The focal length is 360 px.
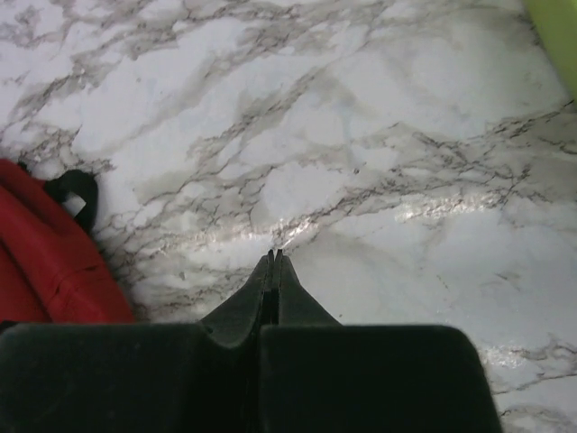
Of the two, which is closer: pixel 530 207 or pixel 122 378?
pixel 122 378

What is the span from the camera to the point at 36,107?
1.134 feet

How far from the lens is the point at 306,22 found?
0.280 metres

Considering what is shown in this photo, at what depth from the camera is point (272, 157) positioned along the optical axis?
280 millimetres

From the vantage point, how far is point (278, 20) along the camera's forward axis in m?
0.286

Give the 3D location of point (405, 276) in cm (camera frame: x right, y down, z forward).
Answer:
(8.1, 4.1, 24.9)

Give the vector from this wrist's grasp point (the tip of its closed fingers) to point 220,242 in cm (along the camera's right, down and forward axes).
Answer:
(-5.1, 0.0, 13.8)

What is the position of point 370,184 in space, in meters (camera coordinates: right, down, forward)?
(0.059, -0.025, 0.259)

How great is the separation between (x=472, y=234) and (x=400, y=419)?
0.790ft

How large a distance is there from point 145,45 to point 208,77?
74 mm

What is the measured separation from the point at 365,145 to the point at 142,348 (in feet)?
0.815

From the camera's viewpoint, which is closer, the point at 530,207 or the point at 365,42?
the point at 530,207

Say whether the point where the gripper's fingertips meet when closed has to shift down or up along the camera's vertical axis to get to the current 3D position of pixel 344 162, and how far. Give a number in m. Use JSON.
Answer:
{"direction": "up", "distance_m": 0.061}

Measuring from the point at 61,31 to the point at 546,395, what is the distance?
503 mm

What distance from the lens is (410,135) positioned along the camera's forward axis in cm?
25.4

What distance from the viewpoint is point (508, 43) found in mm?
242

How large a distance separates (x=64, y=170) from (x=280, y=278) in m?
0.308

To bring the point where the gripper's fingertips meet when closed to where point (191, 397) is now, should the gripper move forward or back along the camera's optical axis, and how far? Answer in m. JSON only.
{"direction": "back", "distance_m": 0.110}

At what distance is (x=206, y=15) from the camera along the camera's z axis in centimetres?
30.3

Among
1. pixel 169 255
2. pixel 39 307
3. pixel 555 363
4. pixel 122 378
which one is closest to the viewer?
pixel 122 378

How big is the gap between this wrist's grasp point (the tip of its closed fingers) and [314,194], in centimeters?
12.9

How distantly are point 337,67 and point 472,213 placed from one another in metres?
0.147

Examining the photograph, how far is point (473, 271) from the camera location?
0.238m

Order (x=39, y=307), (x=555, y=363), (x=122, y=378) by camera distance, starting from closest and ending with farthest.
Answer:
(x=122, y=378), (x=555, y=363), (x=39, y=307)

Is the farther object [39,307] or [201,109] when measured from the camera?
[201,109]

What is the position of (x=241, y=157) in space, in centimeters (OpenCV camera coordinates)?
(-4.0, -4.9, 28.7)

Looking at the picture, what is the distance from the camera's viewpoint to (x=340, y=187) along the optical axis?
26.5 cm
